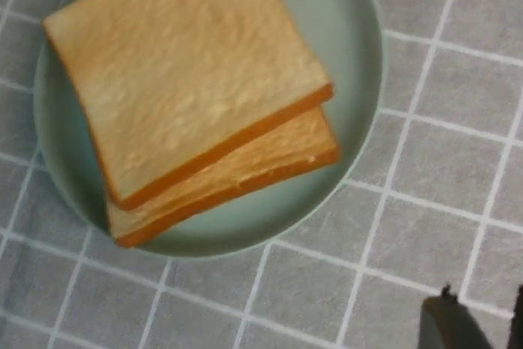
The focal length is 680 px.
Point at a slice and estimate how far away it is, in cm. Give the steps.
Pixel: (194, 70)
Edge pixels: (84, 112), (282, 1)
Size in the image = √((282 − 84)² + (112 − 1)²) = 227 px
Physical size ≈ 11.1 cm
Depth = focal length × physical size / size in the image = 680 × 11.1 / 227 = 33.3 cm
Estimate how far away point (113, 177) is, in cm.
32.5
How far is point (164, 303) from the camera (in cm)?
35.8
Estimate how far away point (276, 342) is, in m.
0.342
